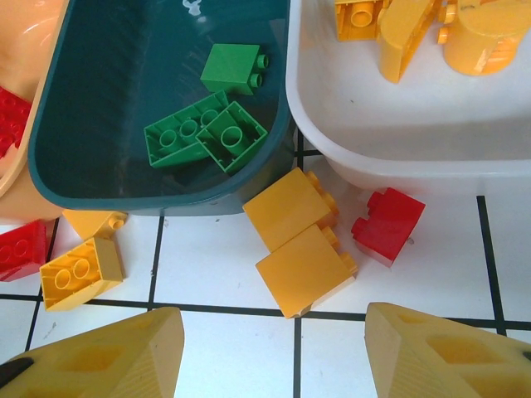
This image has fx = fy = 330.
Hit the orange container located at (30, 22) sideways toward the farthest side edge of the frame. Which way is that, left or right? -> right
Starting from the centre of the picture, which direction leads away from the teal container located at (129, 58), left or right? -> right
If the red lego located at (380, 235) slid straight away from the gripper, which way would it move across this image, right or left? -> right
